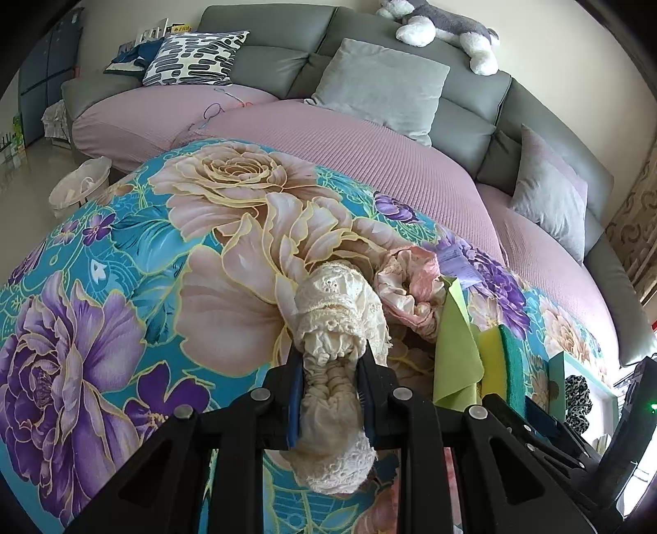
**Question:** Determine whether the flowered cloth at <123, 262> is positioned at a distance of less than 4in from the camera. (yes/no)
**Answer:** No.

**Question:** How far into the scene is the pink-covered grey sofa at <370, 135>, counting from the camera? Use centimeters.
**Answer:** 52.3cm.

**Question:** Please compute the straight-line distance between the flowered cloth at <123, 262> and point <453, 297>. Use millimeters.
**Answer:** 282mm.

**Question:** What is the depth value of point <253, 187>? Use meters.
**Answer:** 0.275m.

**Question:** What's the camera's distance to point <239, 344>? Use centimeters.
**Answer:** 16.9cm.

